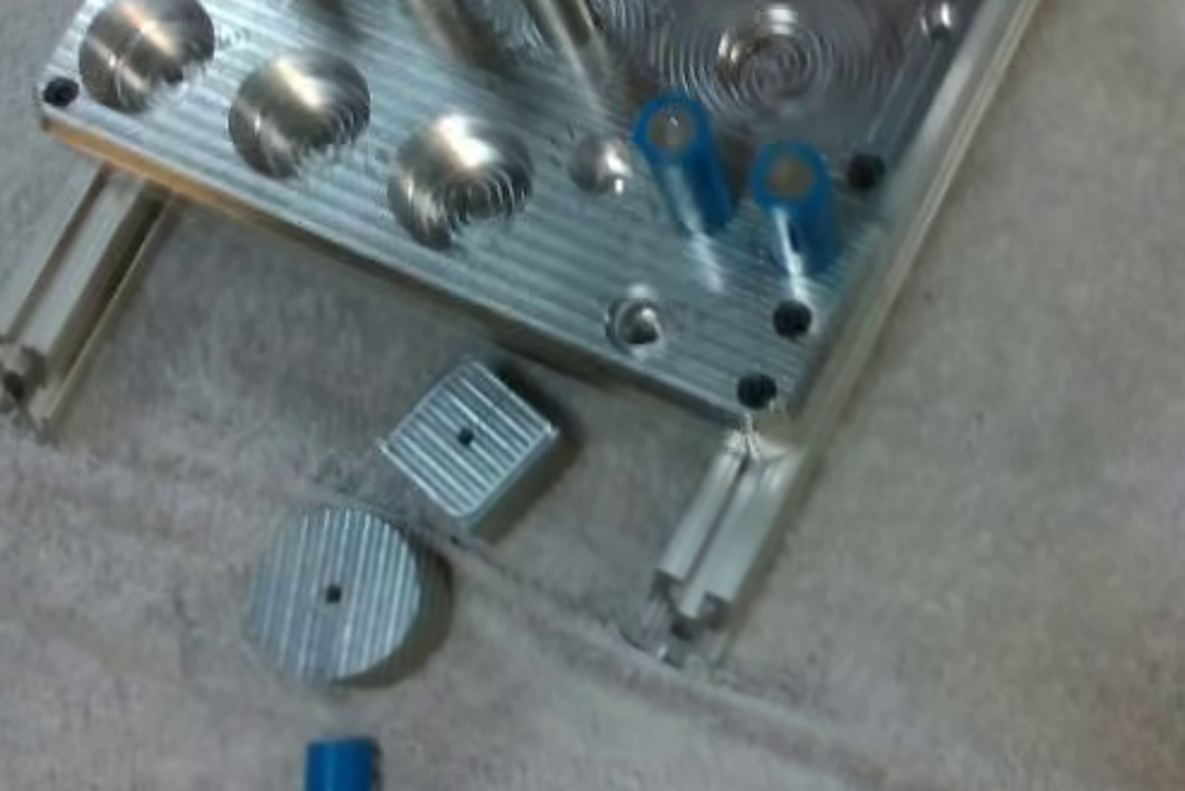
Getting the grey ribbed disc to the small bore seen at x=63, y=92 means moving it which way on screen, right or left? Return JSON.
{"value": "left"}
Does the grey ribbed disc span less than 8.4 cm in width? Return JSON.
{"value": true}
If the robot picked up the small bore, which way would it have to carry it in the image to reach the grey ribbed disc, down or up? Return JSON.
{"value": "down"}
